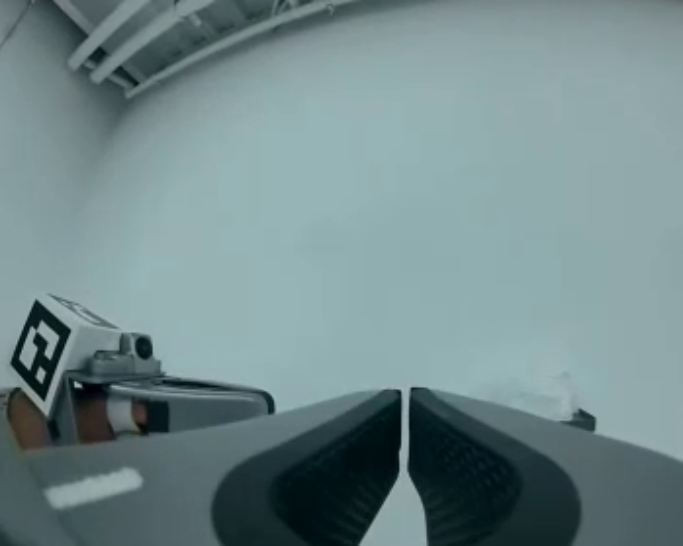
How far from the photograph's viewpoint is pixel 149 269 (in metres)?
1.03

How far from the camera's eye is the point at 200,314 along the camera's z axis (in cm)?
84.1

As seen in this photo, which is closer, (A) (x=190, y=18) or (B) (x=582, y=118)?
(B) (x=582, y=118)

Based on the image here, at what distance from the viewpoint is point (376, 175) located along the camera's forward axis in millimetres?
718

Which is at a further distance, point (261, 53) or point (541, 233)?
point (261, 53)

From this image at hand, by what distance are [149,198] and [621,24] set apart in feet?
6.36

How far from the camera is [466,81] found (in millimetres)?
693

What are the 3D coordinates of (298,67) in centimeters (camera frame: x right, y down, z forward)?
(-20.1, -80.2, 103.4)

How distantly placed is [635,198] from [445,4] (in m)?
1.02

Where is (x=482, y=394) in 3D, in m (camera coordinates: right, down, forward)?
(0.249, 0.228, 0.481)

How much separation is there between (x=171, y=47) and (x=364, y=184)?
6.767 feet

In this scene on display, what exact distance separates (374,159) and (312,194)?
0.19 metres

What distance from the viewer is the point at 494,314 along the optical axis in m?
0.51

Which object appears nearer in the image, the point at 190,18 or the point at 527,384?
the point at 527,384

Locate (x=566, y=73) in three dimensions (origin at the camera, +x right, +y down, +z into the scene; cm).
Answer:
(60.7, -56.7, 56.7)

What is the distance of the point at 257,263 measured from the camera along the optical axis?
0.80m

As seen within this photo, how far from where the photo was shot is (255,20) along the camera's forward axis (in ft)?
4.66

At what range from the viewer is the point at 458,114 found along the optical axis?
0.67m

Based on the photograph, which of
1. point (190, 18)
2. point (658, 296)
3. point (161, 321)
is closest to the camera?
point (658, 296)

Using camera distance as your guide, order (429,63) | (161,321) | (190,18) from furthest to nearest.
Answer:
(190,18) → (161,321) → (429,63)

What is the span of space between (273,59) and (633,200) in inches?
55.78

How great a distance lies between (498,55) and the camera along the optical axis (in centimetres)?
67.6

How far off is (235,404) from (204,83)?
5.583 ft
